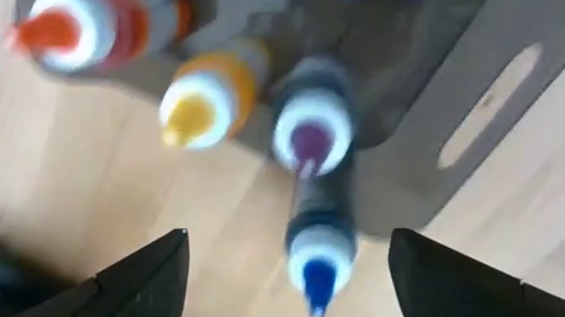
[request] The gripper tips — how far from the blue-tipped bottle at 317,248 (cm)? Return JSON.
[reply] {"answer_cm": 6.8}
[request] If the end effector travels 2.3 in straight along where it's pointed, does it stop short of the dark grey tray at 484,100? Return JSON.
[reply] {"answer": true}
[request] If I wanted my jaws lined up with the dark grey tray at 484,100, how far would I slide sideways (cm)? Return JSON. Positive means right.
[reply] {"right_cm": 12.8}
